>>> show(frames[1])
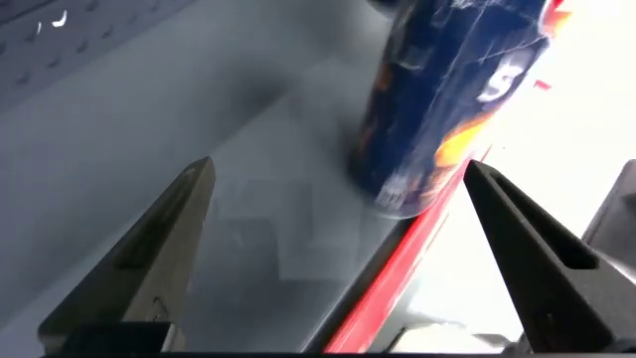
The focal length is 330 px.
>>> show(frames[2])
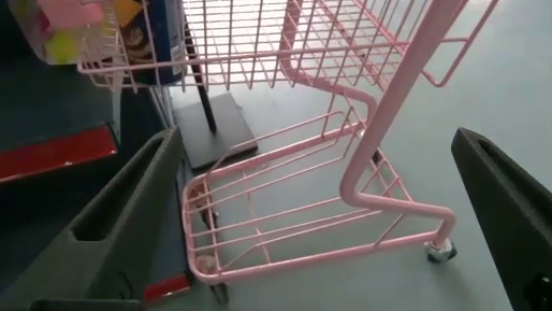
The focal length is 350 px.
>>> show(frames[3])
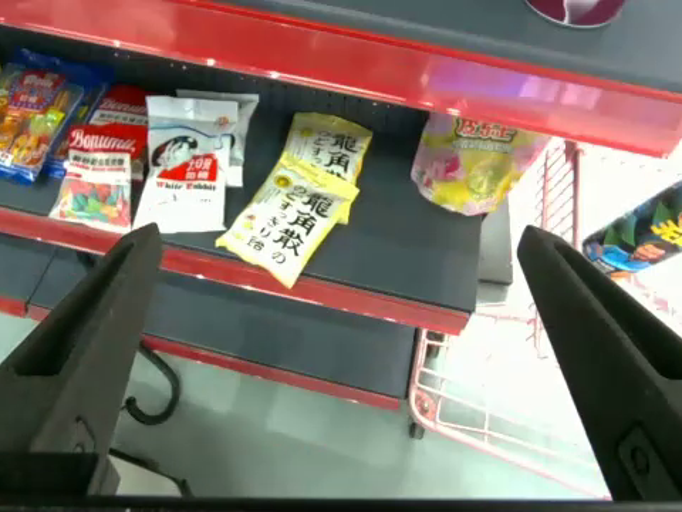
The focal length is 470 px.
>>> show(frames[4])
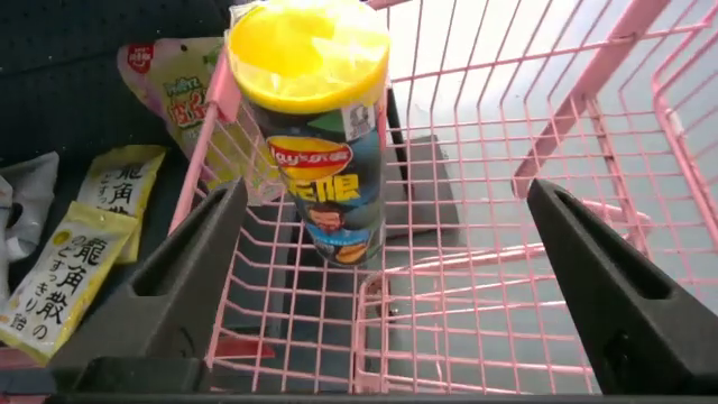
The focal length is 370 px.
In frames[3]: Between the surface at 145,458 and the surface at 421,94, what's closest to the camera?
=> The surface at 421,94
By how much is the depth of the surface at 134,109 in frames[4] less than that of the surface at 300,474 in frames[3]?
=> 51.7 centimeters
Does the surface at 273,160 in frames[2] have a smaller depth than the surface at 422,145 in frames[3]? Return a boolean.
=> False
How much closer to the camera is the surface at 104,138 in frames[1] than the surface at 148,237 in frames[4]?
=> 25.7 centimeters
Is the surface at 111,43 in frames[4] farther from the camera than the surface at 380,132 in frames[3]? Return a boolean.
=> False
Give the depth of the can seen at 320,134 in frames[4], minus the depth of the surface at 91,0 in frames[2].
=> -13.7 centimeters
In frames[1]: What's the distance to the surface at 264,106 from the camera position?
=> 26.6 centimeters
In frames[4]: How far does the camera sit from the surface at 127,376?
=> 5.9 centimeters
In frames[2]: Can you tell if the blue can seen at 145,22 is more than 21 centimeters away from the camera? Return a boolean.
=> True
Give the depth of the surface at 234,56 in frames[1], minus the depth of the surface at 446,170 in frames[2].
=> -81.3 centimeters
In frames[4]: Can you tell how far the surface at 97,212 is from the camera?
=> 51.9 centimeters
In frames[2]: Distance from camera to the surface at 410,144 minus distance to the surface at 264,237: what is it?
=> 21.8 centimeters
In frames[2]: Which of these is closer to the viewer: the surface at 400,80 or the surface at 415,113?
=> The surface at 400,80
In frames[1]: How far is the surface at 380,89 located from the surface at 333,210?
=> 9.2 centimeters
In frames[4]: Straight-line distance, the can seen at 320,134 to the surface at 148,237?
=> 44.1 centimeters
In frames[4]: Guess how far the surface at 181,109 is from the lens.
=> 40.3 centimeters
